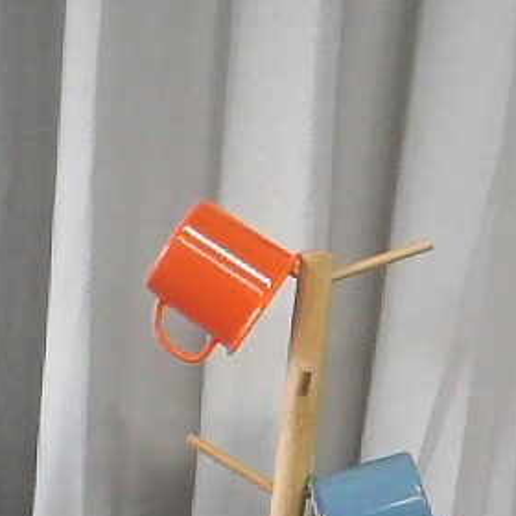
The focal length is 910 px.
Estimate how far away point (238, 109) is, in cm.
67.8
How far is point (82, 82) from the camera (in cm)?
67.0
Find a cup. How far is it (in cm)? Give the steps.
Location: (220, 271)
Edges: (159, 257), (256, 318)
Span in the image = sqrt((256 - 159)^2 + (318 - 257)^2) = 115 px
Physical span: about 6.7 cm
Distance from the camera = focal length * physical span / span in the image = 910 * 6.7 / 115 = 53.0 cm
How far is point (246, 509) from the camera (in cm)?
73.4
